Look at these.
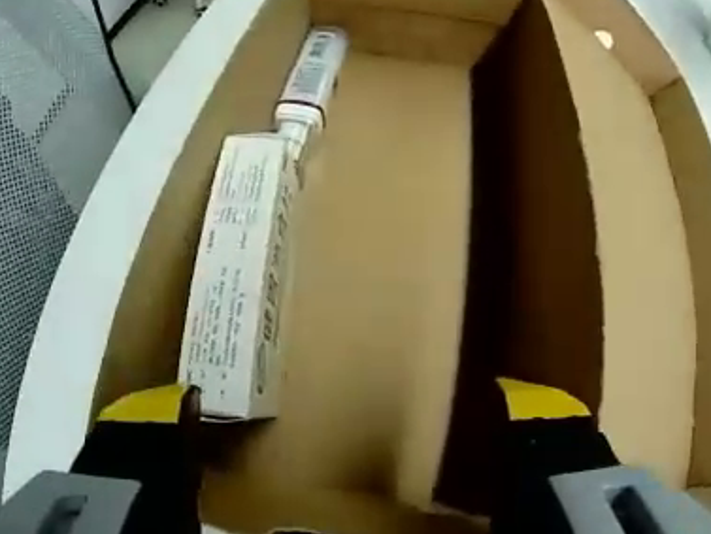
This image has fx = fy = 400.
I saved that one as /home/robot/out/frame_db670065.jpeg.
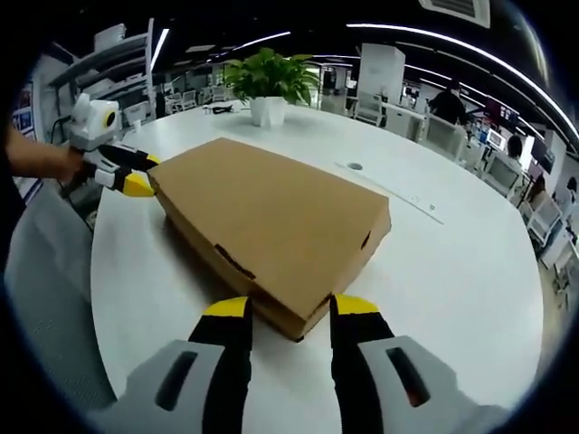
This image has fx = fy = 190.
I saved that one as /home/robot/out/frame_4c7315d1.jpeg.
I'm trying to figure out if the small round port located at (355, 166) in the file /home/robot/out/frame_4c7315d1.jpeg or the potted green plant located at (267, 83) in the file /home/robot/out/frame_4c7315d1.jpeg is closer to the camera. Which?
I'd say the small round port.

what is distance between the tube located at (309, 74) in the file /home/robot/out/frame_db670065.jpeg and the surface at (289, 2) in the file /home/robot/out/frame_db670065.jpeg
Roughly 0.048 metres.

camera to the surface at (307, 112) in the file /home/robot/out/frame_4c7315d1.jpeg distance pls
Looks like 1.004 metres.

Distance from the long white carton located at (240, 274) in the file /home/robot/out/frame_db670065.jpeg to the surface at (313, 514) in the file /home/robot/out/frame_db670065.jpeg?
roughly 0.091 metres

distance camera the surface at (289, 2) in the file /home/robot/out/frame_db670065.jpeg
That's 0.198 metres.

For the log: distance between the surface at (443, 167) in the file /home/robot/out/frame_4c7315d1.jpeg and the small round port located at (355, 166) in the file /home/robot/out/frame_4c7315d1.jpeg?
0.429 metres or so.

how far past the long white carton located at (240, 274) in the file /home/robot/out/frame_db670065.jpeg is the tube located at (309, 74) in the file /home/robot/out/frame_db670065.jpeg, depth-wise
The gap is 0.078 metres.

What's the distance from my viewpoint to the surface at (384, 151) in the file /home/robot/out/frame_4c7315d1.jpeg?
About 0.562 metres.

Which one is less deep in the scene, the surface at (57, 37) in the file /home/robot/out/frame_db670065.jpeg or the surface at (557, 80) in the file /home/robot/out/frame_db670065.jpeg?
That's the surface at (557, 80) in the file /home/robot/out/frame_db670065.jpeg.

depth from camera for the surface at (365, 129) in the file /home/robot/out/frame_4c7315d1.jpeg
0.777 metres.

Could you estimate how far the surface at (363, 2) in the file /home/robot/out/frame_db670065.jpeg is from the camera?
Roughly 0.225 metres.

